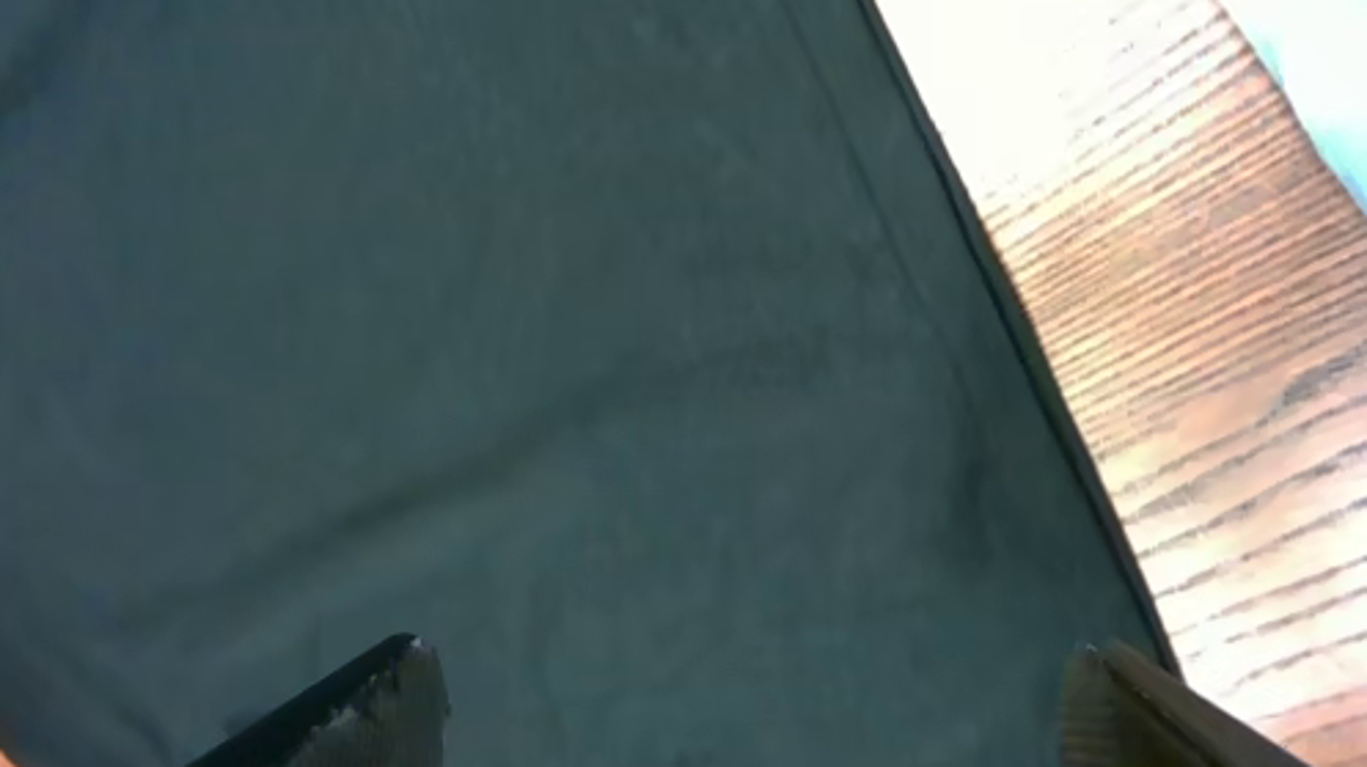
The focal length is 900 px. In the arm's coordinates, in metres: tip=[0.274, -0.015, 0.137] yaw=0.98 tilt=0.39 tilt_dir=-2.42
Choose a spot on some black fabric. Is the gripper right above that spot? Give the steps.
Black fabric: at (446, 312)
Spot straight below the gripper: (967, 321)
Offset right in the image ≈ -0.166 m
Offset up in the image ≈ -0.016 m
Image right, in the arm's axes = (cos(yaw), sin(yaw)) = (cos(0.98), sin(0.98)) = (0.557, 0.830)
Image up, in the arm's axes = (-sin(yaw), cos(yaw)) = (-0.830, 0.557)
Move = offset right × image right + offset up × image up = -0.166 × (0.557, 0.830) + (-0.016) × (-0.830, 0.557) = (-0.079, -0.147) m
Target = tip + move = (0.274, -0.015) + (-0.079, -0.147) = (0.195, -0.162) m
Distance to move = √((-0.079)² + (-0.147)²) = 0.167 m
Lined up (within 0.02 m)? 0.167 ≥ 0.02, so no
